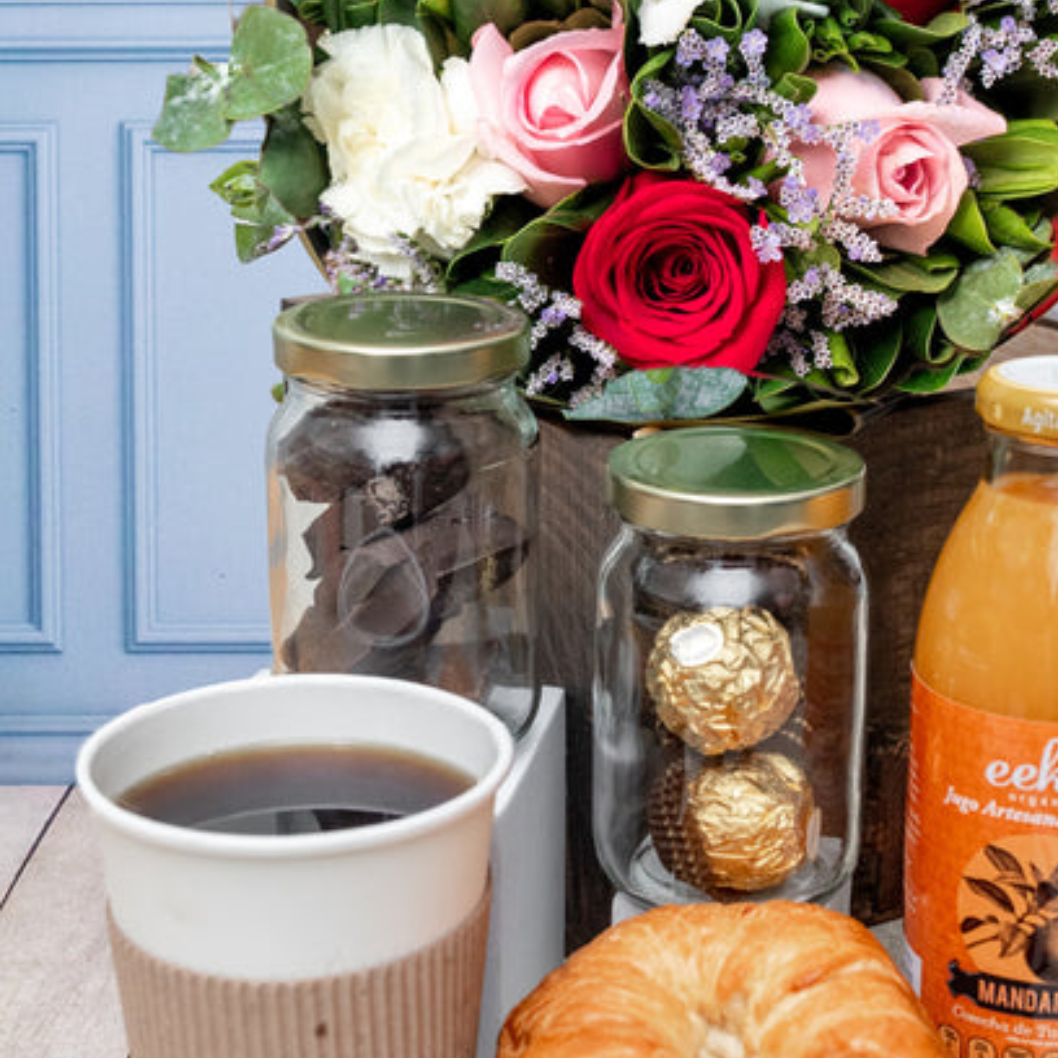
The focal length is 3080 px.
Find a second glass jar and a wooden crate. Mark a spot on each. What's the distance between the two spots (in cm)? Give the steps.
Second glass jar: pixel (729, 670), depth ≈ 64.4 cm
Wooden crate: pixel (890, 558), depth ≈ 73.1 cm
Gap in the image plane ≈ 4.5 cm
Depth gap = 73.1 - 64.4 = 8.7 cm
Distance = √(gap in the image plane² + depth gap²) = √(4.5² + 8.7²) = 9.8 cm
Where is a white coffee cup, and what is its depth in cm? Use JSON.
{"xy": [302, 991], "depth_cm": 57.8}
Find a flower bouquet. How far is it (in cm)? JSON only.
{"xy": [693, 55], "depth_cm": 66.7}
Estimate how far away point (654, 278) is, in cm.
68.0
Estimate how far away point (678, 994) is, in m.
0.604
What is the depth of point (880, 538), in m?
0.726
